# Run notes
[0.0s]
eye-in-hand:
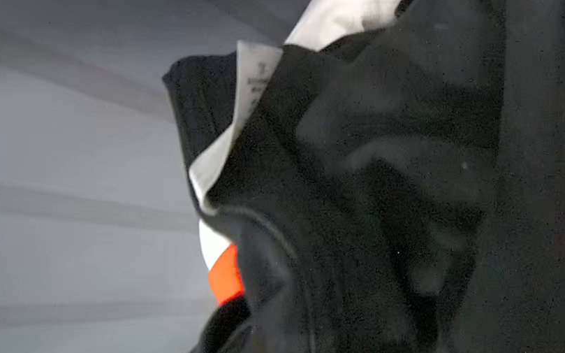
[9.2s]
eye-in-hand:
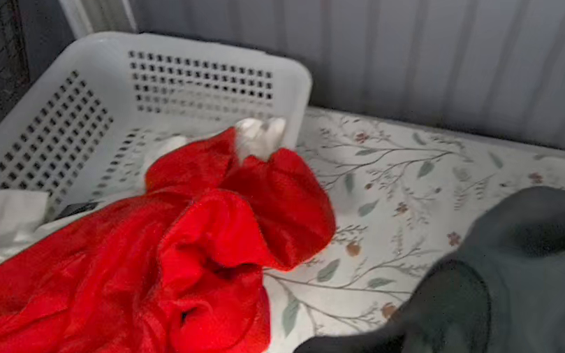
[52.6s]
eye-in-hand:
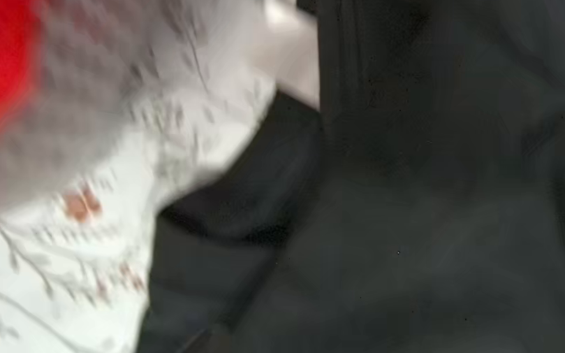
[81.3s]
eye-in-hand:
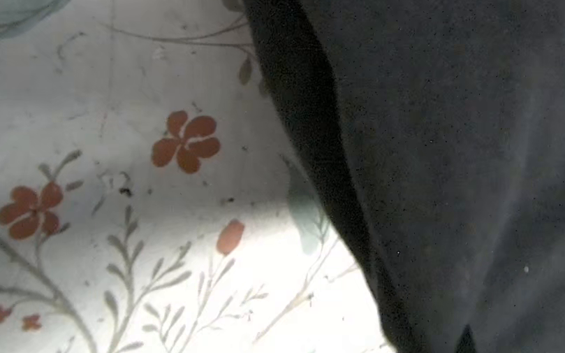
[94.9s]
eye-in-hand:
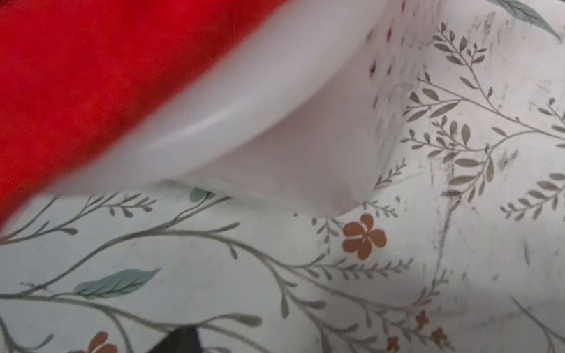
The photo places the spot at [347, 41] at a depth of 0.062 m.
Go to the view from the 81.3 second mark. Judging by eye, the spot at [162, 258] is 0.153 m from the camera.
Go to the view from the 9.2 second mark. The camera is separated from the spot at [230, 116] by 0.629 m.
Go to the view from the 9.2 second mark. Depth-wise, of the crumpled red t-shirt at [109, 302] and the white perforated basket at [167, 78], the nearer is the crumpled red t-shirt.
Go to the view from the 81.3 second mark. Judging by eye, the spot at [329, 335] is 0.172 m from the camera.
